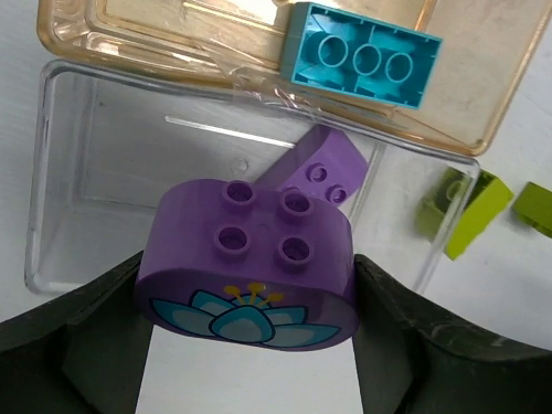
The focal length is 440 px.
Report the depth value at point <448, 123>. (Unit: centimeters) Somewhere near 18.7 cm.
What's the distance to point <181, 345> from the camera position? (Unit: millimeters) Close to 259 mm.
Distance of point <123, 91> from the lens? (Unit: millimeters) I'd estimate 195 mm.
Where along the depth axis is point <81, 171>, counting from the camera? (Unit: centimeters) Looks like 20.3 cm.
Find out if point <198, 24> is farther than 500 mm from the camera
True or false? False
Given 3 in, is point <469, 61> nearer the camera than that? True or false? False
